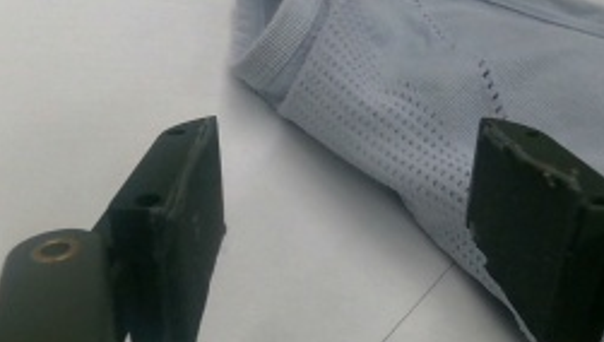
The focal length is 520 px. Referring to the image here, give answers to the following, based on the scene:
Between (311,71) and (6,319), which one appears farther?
(311,71)

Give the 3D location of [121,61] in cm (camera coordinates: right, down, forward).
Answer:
(-7.4, -4.5, 22.0)

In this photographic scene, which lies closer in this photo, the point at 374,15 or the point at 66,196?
the point at 66,196

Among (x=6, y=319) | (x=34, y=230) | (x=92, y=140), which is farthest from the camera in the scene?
(x=92, y=140)

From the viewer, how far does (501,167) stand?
10.0 cm

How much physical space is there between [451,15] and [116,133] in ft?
0.509

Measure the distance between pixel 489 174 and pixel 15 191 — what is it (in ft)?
0.507

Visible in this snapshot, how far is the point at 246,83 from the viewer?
22.0cm

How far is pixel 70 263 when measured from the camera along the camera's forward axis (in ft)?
0.241

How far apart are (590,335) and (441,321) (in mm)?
98

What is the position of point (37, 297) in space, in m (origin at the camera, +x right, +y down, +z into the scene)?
(-0.034, 0.016, 0.067)

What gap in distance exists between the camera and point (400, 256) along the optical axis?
0.627ft

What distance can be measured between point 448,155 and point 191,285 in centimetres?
12.1

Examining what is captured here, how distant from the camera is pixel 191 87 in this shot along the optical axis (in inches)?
8.60

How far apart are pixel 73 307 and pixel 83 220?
0.121 metres

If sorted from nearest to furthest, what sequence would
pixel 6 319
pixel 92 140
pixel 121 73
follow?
1. pixel 6 319
2. pixel 92 140
3. pixel 121 73

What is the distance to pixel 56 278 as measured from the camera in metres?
0.071

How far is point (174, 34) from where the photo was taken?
233 millimetres

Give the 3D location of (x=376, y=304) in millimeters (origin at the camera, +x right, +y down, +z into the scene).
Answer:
(26, 47, 179)

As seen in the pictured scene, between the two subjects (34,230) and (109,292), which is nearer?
(109,292)

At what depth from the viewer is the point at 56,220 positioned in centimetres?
17.6

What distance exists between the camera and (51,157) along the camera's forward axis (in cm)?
18.9

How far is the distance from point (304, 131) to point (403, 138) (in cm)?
4.5
